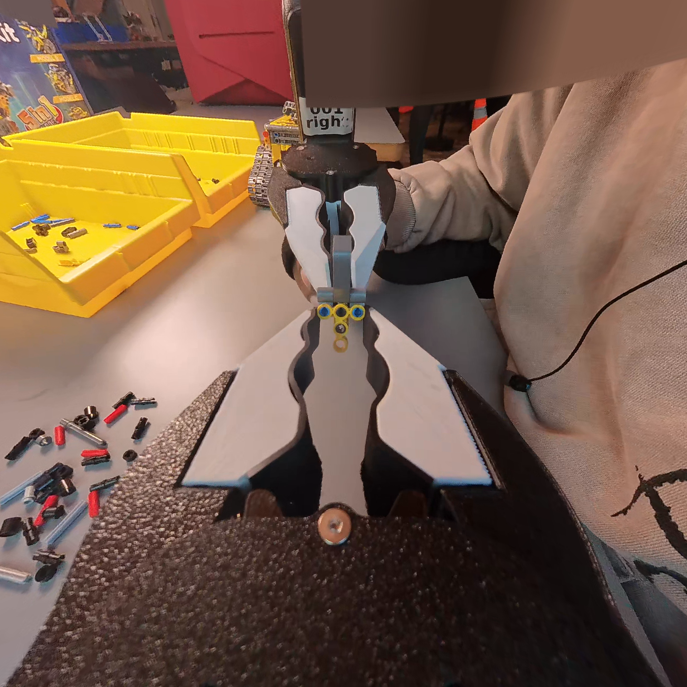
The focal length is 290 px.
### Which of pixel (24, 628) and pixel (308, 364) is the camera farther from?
pixel (24, 628)

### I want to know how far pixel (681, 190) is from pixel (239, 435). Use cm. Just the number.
22.4

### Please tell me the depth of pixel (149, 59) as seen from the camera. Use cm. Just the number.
280.1

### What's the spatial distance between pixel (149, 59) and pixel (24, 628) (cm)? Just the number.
430.0

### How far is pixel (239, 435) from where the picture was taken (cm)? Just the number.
7.3

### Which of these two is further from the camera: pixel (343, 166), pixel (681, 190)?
pixel (343, 166)

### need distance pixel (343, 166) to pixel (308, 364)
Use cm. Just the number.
17.7

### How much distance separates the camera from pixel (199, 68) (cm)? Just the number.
77.4

